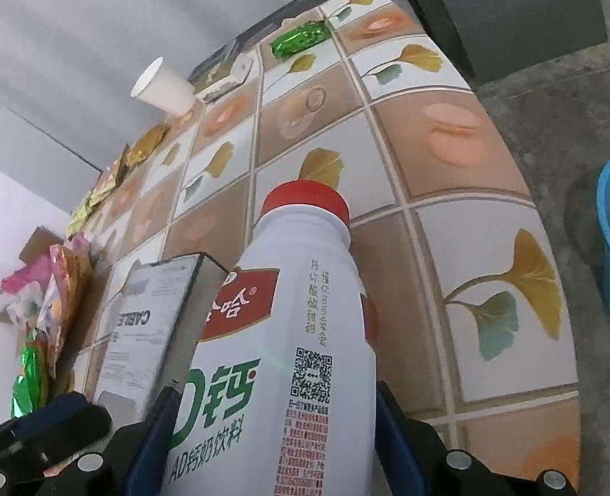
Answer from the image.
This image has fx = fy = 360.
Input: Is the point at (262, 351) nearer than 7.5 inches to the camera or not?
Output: Yes.
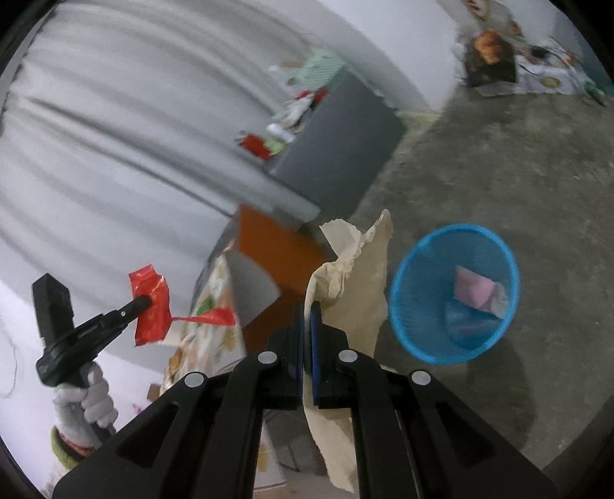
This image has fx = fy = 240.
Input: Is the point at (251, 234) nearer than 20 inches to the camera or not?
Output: No.
